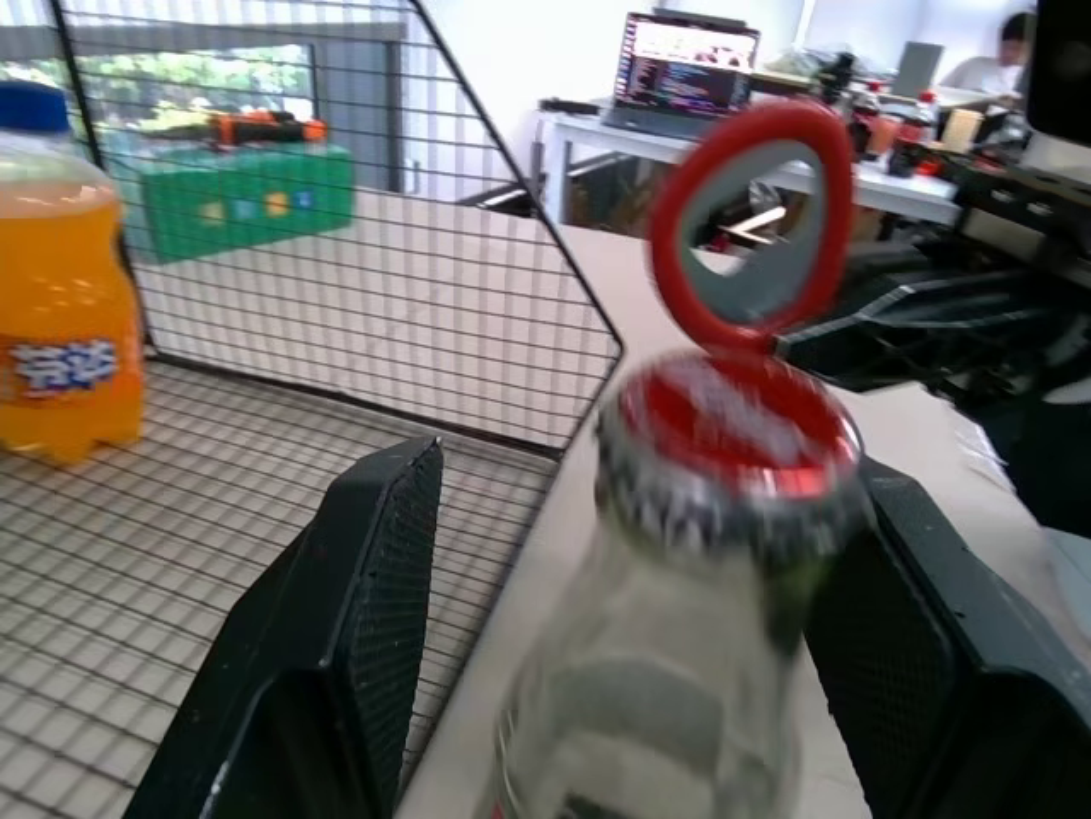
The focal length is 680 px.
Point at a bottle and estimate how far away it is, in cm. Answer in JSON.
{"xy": [70, 314], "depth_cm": 27.9}
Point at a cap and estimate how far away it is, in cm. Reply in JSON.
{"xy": [31, 106], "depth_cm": 25.6}
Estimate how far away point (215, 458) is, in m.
0.33
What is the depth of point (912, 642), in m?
0.07
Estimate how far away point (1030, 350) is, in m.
0.16
